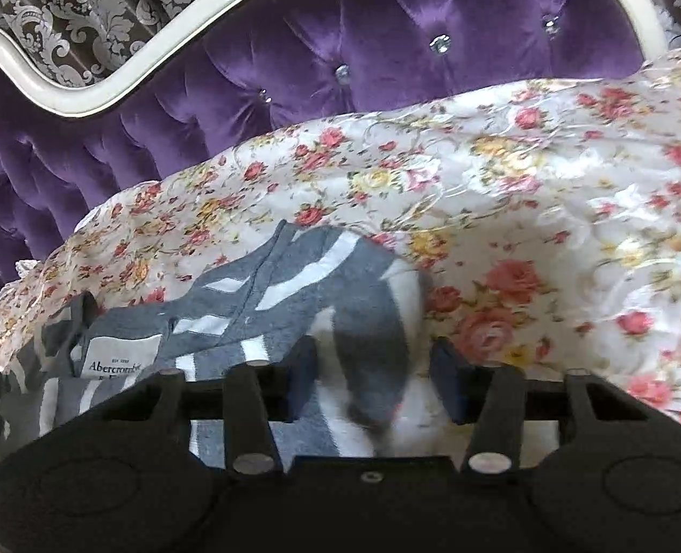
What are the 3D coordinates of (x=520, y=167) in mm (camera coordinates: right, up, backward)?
(104, 64, -212)

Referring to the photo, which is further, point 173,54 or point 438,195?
point 173,54

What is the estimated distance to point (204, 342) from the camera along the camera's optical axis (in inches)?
8.10

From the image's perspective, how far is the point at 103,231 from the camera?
1.470 ft

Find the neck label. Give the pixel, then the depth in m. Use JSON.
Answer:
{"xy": [121, 356], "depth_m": 0.231}

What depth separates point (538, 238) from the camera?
17.5 centimetres

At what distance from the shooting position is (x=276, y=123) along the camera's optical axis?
37.3 centimetres

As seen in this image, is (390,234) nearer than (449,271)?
No

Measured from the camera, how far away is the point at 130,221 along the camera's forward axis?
415 millimetres

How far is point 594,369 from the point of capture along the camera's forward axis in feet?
0.404

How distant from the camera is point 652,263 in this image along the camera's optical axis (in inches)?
5.34

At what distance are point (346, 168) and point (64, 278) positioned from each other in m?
0.360

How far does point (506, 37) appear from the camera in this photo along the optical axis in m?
0.270

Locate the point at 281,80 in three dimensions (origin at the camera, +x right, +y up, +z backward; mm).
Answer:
(-59, 183, -344)

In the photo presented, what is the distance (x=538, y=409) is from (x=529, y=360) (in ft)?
0.201

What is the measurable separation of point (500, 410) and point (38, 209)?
73.9cm

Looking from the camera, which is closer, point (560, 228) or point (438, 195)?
point (560, 228)

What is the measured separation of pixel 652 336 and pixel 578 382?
7.3cm
